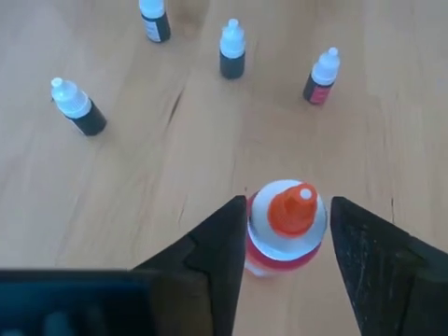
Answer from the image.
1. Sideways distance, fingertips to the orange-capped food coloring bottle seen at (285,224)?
Left by 0.1 inches
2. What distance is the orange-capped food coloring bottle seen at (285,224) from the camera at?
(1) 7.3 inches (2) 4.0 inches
(2) 4.0 inches
